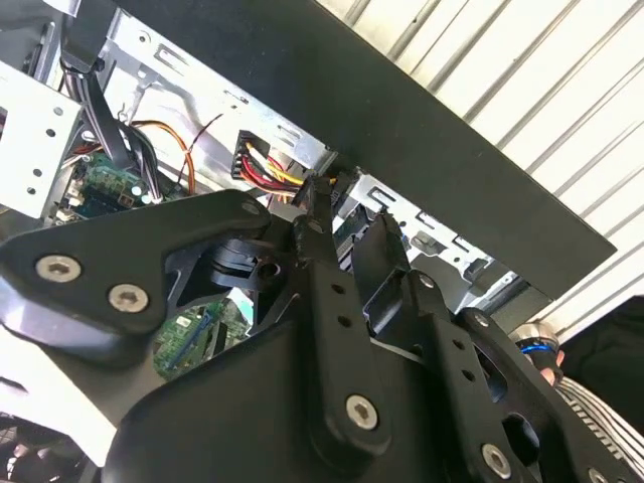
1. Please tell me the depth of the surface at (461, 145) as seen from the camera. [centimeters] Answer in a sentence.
The camera is separated from the surface at (461, 145) by 14.6 centimeters.
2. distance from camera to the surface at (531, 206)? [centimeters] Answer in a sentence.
The surface at (531, 206) has a depth from the camera of 16.2 centimeters.
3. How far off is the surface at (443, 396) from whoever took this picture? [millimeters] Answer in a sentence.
Along the camera's viewing axis, the surface at (443, 396) is 76 millimeters out.
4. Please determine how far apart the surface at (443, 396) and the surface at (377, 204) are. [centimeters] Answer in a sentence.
Taking depth into account, the surface at (443, 396) and the surface at (377, 204) are 9.9 centimeters apart.
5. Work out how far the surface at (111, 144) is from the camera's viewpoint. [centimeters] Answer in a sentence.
The surface at (111, 144) appears at a camera distance of 19.4 centimeters.
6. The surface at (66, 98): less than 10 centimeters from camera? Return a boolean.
False
